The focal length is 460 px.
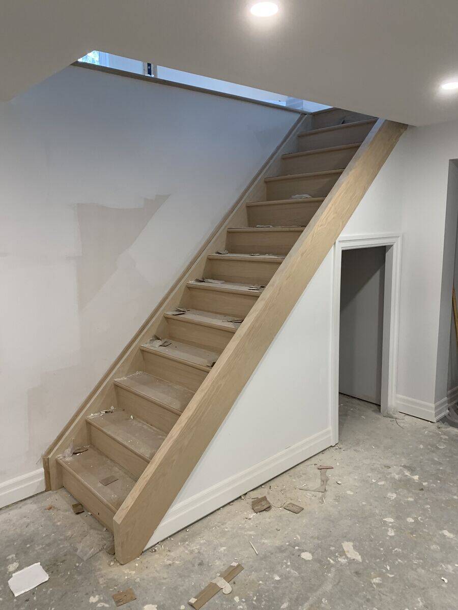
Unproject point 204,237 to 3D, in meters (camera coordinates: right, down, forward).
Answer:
(-0.19, -0.53, 3.57)

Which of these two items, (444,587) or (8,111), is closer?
(444,587)

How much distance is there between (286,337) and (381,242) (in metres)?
1.21

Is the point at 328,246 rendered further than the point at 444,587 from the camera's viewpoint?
Yes

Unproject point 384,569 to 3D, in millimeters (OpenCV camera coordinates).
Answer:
(731, 1245, 2148)

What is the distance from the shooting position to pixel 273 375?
2846 mm

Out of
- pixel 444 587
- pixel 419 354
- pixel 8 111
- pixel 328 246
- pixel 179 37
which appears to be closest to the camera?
pixel 179 37

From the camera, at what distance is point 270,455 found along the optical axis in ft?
9.56

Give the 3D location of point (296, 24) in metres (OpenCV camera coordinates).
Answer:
(0.24, -0.98, 1.59)

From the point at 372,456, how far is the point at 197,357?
4.63 ft

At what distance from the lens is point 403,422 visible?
3721 mm

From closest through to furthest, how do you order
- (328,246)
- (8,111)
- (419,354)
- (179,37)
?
(179,37) < (8,111) < (328,246) < (419,354)

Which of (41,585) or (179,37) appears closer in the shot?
(179,37)

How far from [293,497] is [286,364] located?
0.80m

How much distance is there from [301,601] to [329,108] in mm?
3923

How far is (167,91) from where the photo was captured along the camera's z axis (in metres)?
3.22

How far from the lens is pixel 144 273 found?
3.21 m

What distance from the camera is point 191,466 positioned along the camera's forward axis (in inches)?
95.9

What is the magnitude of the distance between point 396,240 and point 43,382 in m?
2.79

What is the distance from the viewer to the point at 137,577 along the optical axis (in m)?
2.12

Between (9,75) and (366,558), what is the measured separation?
2.80 metres

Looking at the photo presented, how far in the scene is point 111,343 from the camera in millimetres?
3113

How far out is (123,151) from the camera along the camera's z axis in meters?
3.01
